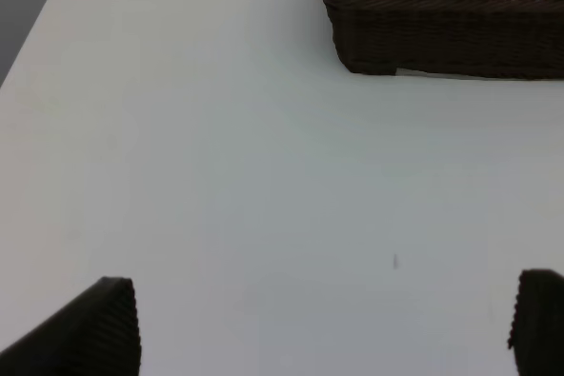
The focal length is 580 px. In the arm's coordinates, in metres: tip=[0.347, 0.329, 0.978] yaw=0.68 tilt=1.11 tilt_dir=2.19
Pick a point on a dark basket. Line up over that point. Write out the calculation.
Dark basket: at (524, 37)
Where the gripper would land: below the picture
Error right in the picture ≈ 0.200 m
Error up in the picture ≈ 0.327 m
Picture right, in the arm's axes = (cos(yaw), sin(yaw)) = (cos(0.68), sin(0.68)) = (0.778, 0.629)
Picture up, in the arm's axes = (-sin(yaw), cos(yaw)) = (-0.629, 0.778)
Move = error right × picture right + error up × picture up = 0.200 × (0.778, 0.629) + 0.327 × (-0.629, 0.778) = (-0.050, 0.380) m
New position = tip + move = (0.347, 0.329) + (-0.050, 0.380) = (0.297, 0.709) m
Distance to move = √((-0.050)² + 0.380²) = 0.383 m
Lined up to begin with (within 0.02 m)? 0.383 ≥ 0.02, so no
